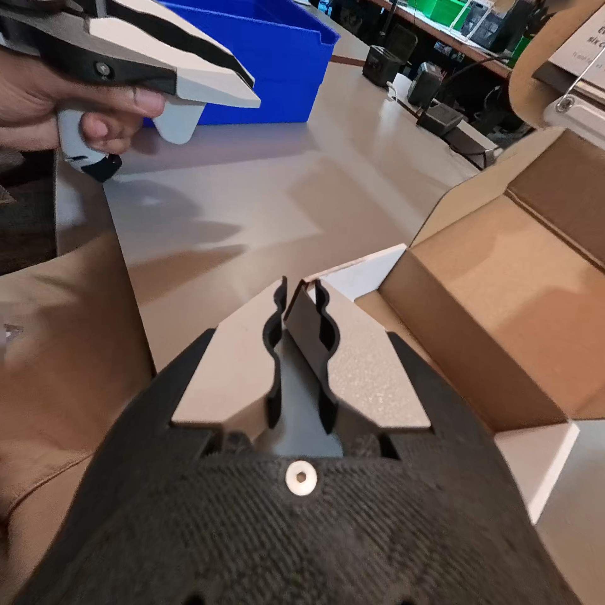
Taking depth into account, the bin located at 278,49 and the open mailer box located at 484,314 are 353 millimetres apart.
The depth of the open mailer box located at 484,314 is 176 millimetres.
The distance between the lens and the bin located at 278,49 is 289 millimetres.
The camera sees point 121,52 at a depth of 135 millimetres.
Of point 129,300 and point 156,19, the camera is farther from point 129,300.
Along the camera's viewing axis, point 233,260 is 220 millimetres out.
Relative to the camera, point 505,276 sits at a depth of 184 millimetres.
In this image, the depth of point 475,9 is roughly 1473 millimetres.
